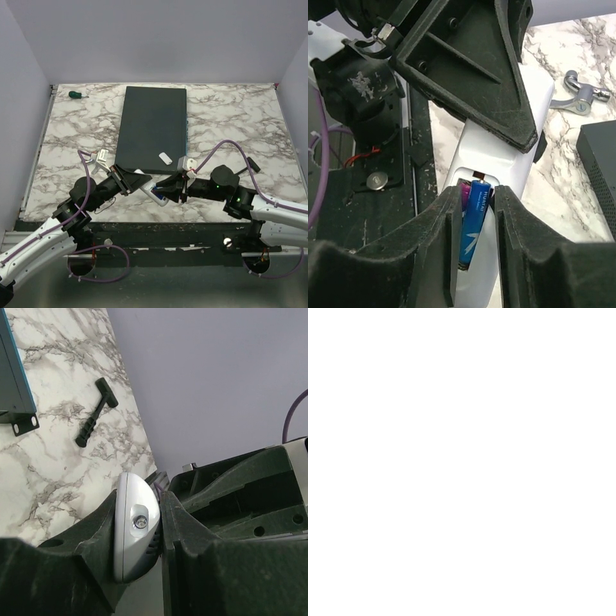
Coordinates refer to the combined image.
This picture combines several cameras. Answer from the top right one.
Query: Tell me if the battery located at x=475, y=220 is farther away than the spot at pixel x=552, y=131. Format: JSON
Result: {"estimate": false}
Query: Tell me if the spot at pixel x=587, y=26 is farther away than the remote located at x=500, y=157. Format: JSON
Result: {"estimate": true}
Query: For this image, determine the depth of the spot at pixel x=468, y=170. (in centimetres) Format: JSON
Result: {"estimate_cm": 15.9}
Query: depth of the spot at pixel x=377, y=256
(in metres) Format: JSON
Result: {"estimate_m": 0.066}
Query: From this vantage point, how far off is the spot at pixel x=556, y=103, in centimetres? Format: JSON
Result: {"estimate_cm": 46.0}
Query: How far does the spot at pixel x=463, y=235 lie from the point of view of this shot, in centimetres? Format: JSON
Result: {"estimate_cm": 14.9}
